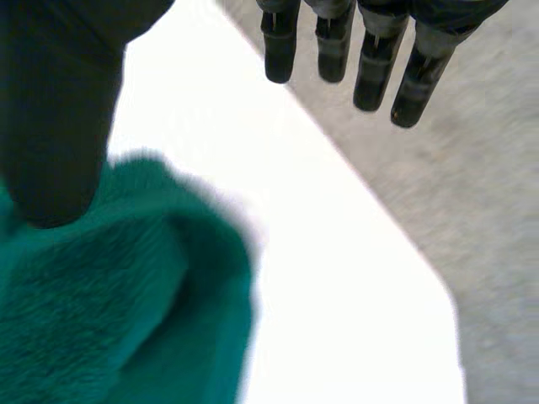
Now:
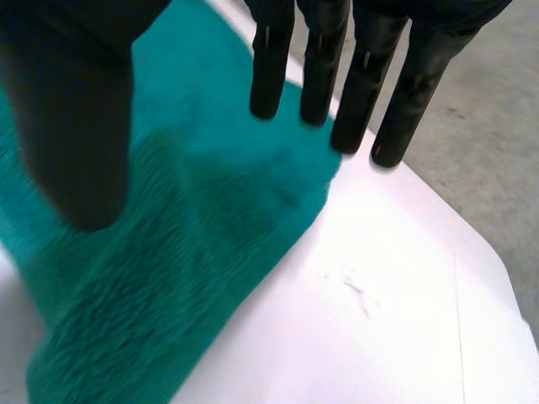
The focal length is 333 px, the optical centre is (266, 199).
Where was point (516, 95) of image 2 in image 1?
[483, 150]
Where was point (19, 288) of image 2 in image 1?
out of view
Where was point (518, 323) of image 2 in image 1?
[454, 369]
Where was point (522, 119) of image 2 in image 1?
[486, 173]
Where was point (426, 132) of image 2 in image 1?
[398, 171]
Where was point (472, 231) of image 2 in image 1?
[430, 270]
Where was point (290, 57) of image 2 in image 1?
hidden
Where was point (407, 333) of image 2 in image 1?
[333, 374]
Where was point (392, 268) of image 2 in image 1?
[334, 307]
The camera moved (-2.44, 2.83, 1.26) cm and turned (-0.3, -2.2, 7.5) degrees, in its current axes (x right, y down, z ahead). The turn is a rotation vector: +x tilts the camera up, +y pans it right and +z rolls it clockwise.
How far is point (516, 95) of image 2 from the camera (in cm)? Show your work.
Same point in image 1: (483, 150)
Lens distortion: small
Without the rotation = (483, 150) rotated by (0.3, 2.2, -7.5) degrees = (493, 117)
Disparity in x = 493 - 516 = -23 px
Pixels from centre = 493 - 266 = 227 px
Depth = (focal length * move right - pixels from centre * move ahead) / disparity = (333 * (-2.44) - 227 * 1.26) / (-23) = (-812.52 - 286.02) / (-23) = -1098.54 / (-23) = 47.8 cm
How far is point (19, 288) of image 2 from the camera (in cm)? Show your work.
Same point in image 1: out of view, so can't triangulate
Depth: about 12.6 cm
